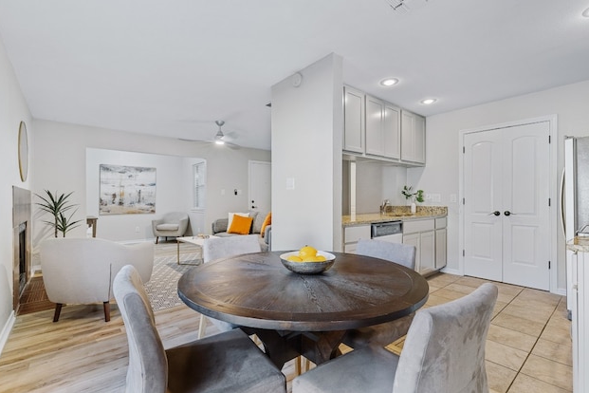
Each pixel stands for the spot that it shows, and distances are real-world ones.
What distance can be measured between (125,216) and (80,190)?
2.32m

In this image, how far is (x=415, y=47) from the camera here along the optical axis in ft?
7.59

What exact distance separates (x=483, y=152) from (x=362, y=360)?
144 inches

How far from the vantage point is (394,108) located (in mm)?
3650

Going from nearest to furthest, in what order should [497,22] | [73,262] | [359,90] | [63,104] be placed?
[497,22]
[73,262]
[359,90]
[63,104]

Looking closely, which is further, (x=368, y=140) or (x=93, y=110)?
(x=93, y=110)

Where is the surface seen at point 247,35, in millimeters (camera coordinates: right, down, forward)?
(-355, -1206, 2123)

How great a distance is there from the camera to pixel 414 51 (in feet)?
7.79

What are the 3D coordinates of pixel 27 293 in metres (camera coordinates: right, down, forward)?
(-3.03, 1.10, 3.21)

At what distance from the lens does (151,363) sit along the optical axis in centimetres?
86

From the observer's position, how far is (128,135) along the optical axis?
16.9 ft

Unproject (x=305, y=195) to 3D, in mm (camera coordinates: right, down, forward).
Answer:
(106, -14, 2631)

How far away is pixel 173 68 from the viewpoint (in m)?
2.70

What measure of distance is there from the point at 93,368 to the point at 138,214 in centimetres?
587

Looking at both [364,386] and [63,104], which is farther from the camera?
[63,104]

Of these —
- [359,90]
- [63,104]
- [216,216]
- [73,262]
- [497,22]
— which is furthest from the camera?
[216,216]

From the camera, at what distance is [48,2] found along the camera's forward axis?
178cm

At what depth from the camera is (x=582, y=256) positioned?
1321 millimetres

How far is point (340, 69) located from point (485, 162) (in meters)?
2.54

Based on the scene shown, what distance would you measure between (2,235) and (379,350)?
276 cm

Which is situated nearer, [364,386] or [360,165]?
[364,386]

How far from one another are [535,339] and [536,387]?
713 millimetres

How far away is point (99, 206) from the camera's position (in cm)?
657
